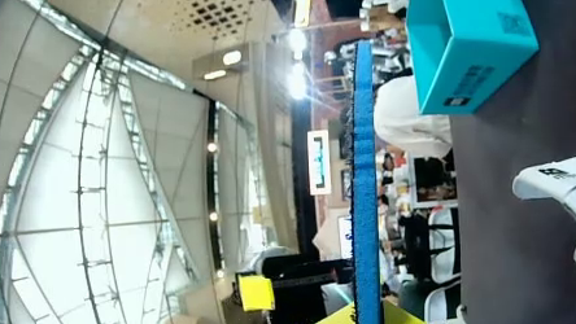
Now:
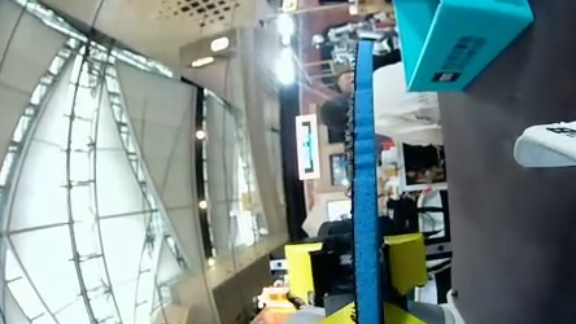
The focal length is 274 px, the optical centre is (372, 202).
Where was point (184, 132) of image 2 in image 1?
[196, 144]
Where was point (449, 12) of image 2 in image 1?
[460, 44]
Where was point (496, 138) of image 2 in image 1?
[504, 159]
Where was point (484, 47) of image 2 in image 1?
[493, 74]
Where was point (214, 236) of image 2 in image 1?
[224, 248]
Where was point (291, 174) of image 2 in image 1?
[302, 189]
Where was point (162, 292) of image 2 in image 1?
[171, 301]
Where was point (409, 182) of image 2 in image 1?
[420, 198]
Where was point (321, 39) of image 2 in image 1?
[333, 55]
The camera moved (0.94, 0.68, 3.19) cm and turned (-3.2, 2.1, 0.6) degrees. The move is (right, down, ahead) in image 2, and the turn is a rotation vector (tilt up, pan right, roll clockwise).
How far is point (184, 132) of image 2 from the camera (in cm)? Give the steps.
Match in image 1: (196, 144)
Lens distortion: too large to triangulate
Depth by eye ≈ 461.7 cm
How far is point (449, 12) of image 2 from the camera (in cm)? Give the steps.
Match in image 1: (460, 44)
Lens distortion: too large to triangulate
Depth by eye ≈ 28.2 cm
